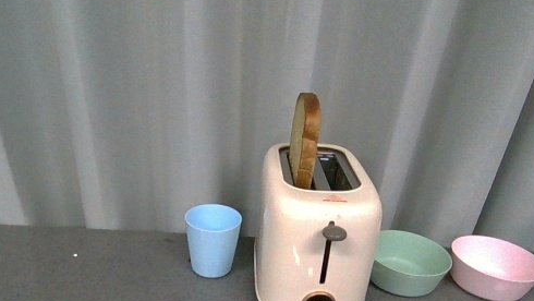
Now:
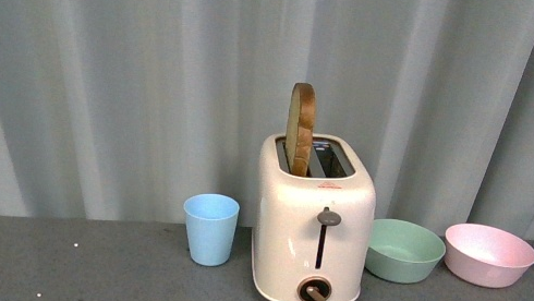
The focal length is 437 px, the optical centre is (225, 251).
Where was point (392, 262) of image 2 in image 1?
[398, 275]
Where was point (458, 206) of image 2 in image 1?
[465, 216]
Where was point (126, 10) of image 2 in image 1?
[128, 17]
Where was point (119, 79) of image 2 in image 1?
[120, 86]
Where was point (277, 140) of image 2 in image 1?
[280, 150]
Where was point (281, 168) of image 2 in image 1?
[285, 180]
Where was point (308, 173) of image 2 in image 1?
[313, 185]
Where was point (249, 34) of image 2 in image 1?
[252, 41]
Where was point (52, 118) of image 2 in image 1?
[52, 125]
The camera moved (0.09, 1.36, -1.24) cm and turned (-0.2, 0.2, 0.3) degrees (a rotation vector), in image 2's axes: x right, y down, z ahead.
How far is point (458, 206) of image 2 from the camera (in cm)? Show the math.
Match in image 1: (465, 216)
Lens distortion: small
With the camera's turn undone = (465, 216) rotated by (0.2, -0.2, -0.3) degrees = (463, 213)
Disparity in y = 213 - 206 = 7 px, too small to triangulate
Estimated depth: about 68.5 cm
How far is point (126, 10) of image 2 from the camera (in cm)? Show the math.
Match in image 1: (128, 17)
Lens distortion: small
With the camera's turn undone = (128, 17) rotated by (0.2, -0.2, -0.3) degrees = (125, 15)
Disparity in y = 15 - 10 = 5 px, too small to triangulate
Estimated depth: about 58.0 cm
